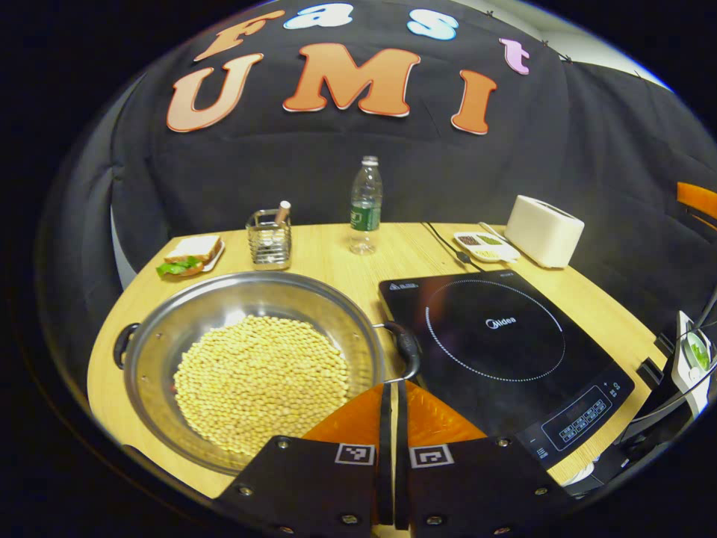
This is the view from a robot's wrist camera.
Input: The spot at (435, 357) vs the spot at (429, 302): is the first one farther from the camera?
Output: nope
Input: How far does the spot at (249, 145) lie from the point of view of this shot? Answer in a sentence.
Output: Looking through the camera, the spot at (249, 145) is about 22.2 inches away.
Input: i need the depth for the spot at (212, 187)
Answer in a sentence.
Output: Along the camera's viewing axis, the spot at (212, 187) is 24.3 inches out.
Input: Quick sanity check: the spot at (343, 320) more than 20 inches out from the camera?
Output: nope
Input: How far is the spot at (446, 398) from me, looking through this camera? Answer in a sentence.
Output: The scene depth at the spot at (446, 398) is 6.7 inches.
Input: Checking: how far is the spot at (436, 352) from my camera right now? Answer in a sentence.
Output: The camera is separated from the spot at (436, 352) by 8.7 inches.
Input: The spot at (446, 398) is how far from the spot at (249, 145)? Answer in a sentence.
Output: The vector from the spot at (249, 145) to the spot at (446, 398) has a length of 30.8 inches.
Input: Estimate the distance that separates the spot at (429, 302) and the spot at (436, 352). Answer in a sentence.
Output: A string stretched from the spot at (429, 302) to the spot at (436, 352) would measure 3.5 inches.
